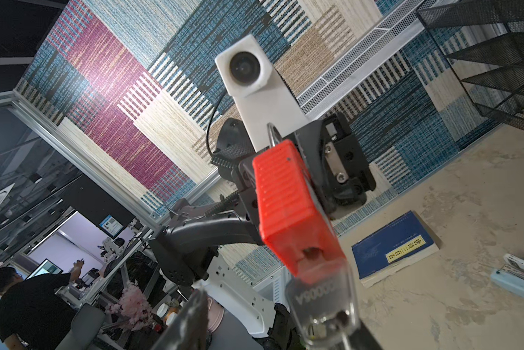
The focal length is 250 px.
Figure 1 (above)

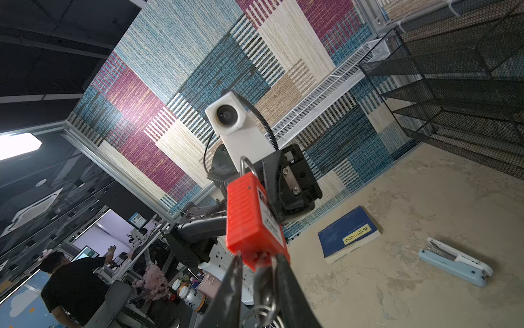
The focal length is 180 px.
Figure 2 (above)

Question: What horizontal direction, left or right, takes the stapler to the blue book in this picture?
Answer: Left.

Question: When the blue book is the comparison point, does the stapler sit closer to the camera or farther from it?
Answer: Closer.

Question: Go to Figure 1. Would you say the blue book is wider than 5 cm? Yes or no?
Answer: Yes.

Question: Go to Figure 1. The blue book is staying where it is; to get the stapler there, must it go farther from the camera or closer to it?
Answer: Farther.

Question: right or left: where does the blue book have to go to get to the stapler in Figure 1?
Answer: Right.

